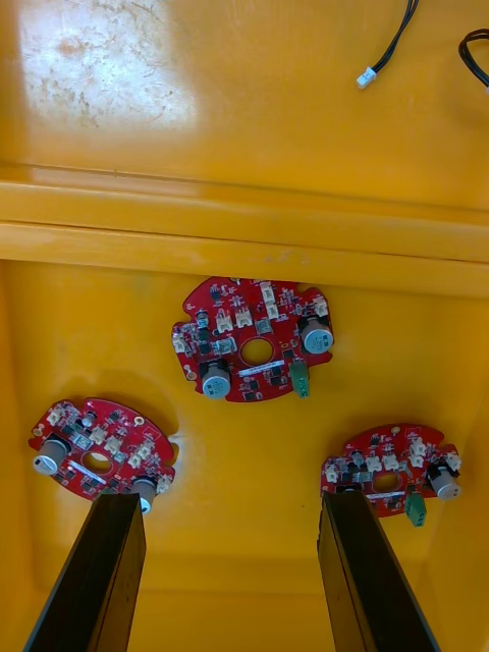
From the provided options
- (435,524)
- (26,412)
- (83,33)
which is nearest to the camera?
(83,33)

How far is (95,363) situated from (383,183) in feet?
0.645

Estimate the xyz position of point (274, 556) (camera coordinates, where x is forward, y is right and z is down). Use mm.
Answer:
(305, 30, 185)

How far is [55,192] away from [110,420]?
14.3 cm

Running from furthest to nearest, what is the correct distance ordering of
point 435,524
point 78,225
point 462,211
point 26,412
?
point 435,524 → point 26,412 → point 462,211 → point 78,225

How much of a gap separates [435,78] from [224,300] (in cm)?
15.5

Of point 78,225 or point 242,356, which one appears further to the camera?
point 242,356

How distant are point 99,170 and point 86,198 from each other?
0.221 ft

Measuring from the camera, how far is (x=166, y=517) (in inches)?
11.35

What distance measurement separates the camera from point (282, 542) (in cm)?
30.0

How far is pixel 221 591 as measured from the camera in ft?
1.038

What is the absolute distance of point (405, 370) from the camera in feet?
0.829

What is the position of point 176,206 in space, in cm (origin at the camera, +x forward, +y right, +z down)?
(15.4, -2.2, -4.2)

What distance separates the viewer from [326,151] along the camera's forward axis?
0.687 ft

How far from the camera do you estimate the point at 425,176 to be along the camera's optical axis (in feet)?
0.706

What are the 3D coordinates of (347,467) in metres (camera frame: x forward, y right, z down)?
(0.261, 0.074, 0.099)

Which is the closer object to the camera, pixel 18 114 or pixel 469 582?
pixel 18 114

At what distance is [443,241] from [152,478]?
217 millimetres

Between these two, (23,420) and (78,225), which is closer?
(78,225)

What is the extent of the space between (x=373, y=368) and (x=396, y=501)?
4.25 inches

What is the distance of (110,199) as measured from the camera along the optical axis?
6.00 inches

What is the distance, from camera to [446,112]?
20.5 cm

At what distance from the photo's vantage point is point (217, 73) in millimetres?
196
